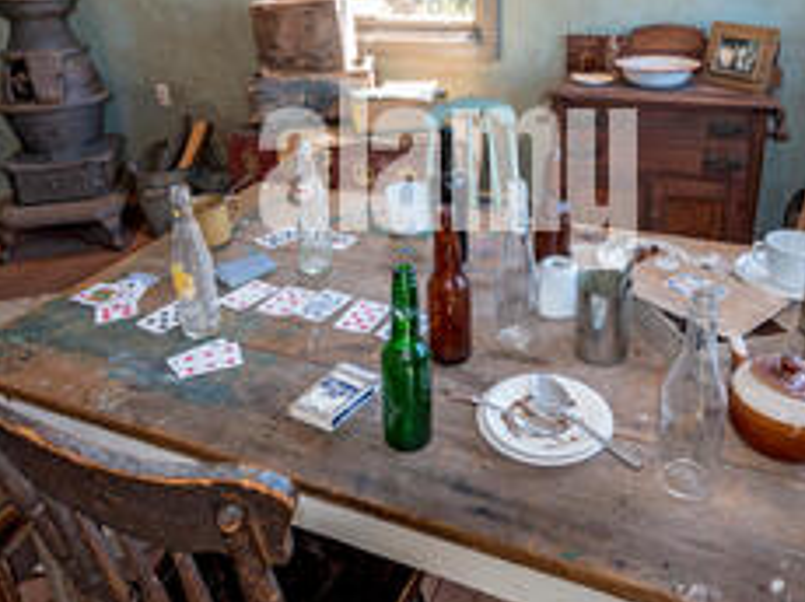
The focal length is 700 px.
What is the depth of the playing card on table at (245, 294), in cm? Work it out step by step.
Endpoints: (224, 307), (273, 285)
Actual size ≈ 10.7 cm
Size in the image = √((273 - 224)² + (307 - 285)²) = 54 px
Distance = focal length × actual size / size in the image = 700 × 10.7 / 54 = 138.7 cm
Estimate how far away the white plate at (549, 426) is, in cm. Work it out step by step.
Endpoints: (474, 420), (613, 420)
Actual size ≈ 19.3 cm
Size in the image = 613 - 474 = 139 px
Distance = focal length × actual size / size in the image = 700 × 19.3 / 139 = 97.2 cm
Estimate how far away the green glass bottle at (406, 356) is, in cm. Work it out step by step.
Endpoints: (406, 262), (406, 452)
Actual size ≈ 26.3 cm
Size in the image = 452 - 262 = 190 px
Distance = focal length × actual size / size in the image = 700 × 26.3 / 190 = 96.9 cm
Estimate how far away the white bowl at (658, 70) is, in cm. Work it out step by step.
Endpoints: (616, 66), (700, 66)
Actual size ≈ 32.7 cm
Size in the image = 700 - 616 = 84 px
Distance = focal length × actual size / size in the image = 700 × 32.7 / 84 = 272.5 cm
